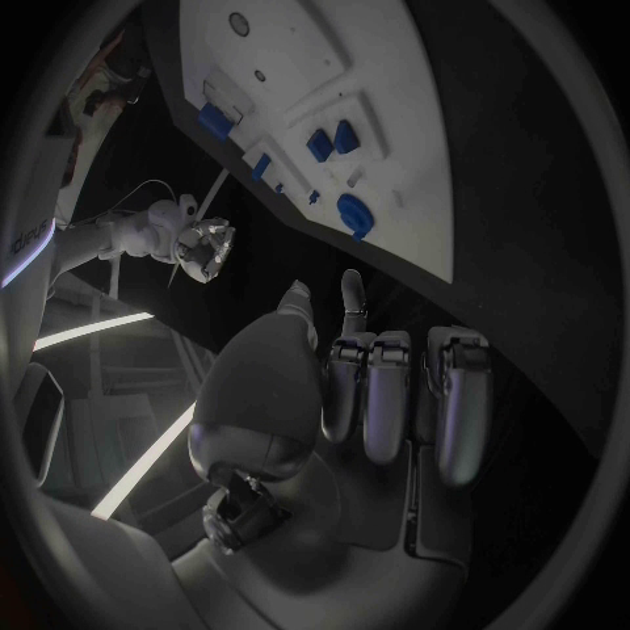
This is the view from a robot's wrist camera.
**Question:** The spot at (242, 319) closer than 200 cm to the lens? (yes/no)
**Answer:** Yes.

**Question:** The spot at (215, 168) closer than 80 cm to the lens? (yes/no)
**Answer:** No.

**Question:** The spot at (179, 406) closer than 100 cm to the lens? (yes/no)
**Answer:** No.

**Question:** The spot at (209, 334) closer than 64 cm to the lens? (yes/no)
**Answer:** No.

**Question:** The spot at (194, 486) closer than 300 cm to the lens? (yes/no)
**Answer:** Yes.

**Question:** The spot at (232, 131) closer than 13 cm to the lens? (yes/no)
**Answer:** No.

